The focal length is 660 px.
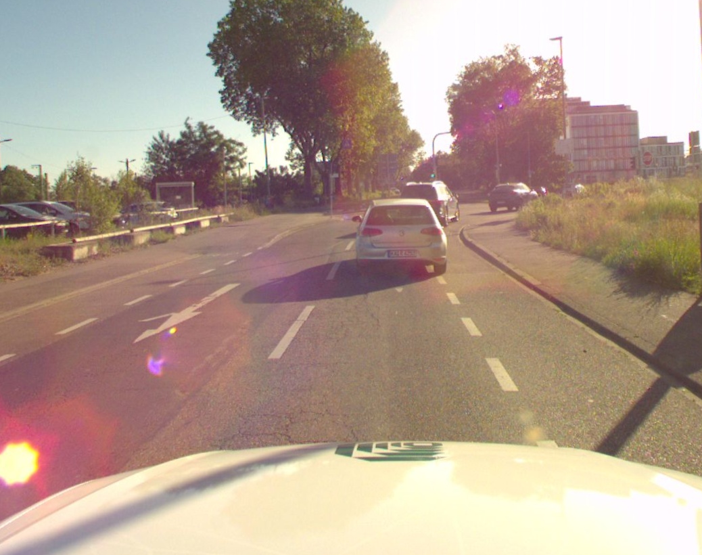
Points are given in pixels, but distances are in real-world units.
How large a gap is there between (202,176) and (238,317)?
130 feet

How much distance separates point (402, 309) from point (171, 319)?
303 centimetres

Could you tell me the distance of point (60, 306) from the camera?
36.0 ft

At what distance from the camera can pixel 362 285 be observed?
36.9 ft

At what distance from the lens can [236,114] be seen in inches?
2911

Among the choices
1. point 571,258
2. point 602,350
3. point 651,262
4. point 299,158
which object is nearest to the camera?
point 602,350

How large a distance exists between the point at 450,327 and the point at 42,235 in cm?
1764

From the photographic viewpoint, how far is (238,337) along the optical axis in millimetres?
7346

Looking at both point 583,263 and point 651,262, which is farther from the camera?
point 583,263

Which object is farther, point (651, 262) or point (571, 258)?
point (571, 258)

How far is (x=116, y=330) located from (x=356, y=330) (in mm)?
3092

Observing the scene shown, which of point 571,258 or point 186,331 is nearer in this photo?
point 186,331

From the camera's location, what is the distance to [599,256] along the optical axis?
43.6 feet

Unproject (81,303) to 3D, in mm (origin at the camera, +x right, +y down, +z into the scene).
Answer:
(-4387, 366, 11109)

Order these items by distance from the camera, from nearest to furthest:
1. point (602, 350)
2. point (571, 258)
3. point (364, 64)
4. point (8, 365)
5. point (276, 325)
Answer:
point (602, 350), point (8, 365), point (276, 325), point (571, 258), point (364, 64)

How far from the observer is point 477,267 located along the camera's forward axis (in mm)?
13368

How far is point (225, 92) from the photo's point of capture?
244ft

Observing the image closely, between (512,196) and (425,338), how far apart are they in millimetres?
31770

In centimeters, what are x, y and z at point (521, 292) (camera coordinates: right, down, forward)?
(266, 21, 1014)

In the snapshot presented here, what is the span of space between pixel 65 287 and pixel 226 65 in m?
63.6

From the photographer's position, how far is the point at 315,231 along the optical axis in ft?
88.8

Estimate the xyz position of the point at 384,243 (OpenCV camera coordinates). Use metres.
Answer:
(0.63, -0.63, 11.96)

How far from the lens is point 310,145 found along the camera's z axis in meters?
72.6
